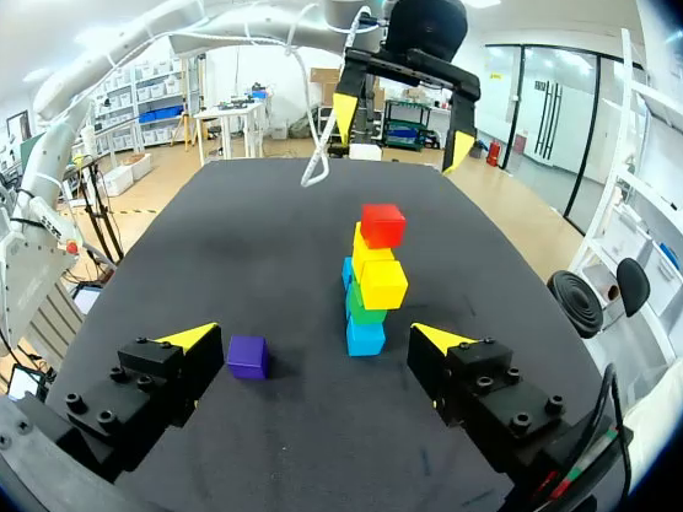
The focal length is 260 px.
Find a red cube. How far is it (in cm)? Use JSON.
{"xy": [383, 224], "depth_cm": 21.4}
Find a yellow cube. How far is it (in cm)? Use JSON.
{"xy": [383, 281], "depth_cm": 19.4}
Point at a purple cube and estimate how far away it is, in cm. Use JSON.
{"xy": [247, 359], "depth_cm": 19.1}
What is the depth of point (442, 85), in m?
0.198
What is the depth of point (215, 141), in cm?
370.1
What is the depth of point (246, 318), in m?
0.261
